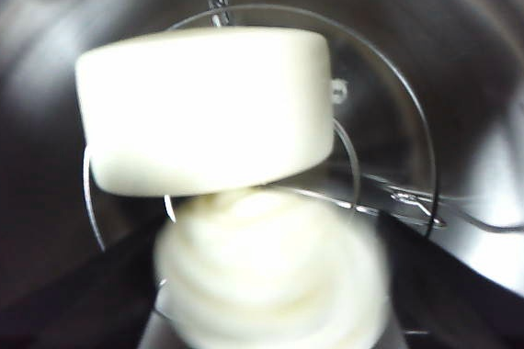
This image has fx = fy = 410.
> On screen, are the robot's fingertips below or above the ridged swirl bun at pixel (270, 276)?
In the photo, the robot's fingertips are above the ridged swirl bun at pixel (270, 276).
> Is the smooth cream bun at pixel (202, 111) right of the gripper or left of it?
Should be left.
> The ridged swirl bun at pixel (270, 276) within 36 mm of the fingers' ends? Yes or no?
Yes
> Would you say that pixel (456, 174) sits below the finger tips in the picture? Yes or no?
No.
